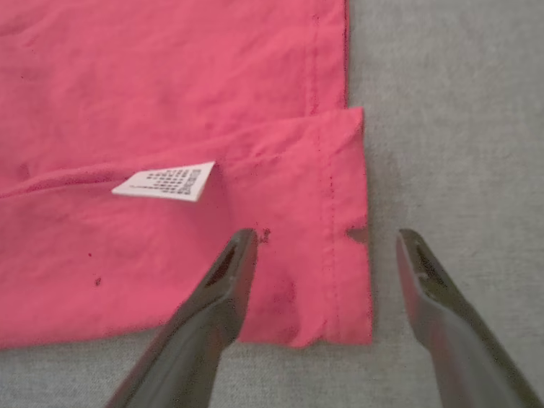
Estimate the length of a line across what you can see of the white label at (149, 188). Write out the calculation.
Real span: about 3.6 cm
Edge pixels: (113, 193), (206, 181)
Span in the image = sqrt((206 - 113)^2 + (193 - 181)^2) = 94 px
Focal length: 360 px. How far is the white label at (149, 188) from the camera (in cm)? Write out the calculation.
Depth = focal length * real span / span in the image = 360 * 3.6 / 94 = 13.8 cm
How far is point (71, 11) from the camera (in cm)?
17.6
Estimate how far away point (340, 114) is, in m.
0.13
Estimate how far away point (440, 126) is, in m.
0.15
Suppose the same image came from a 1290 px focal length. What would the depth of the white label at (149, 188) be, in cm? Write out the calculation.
Depth = focal length * real span / span in the image = 1290 * 3.6 / 94 = 49.4 cm
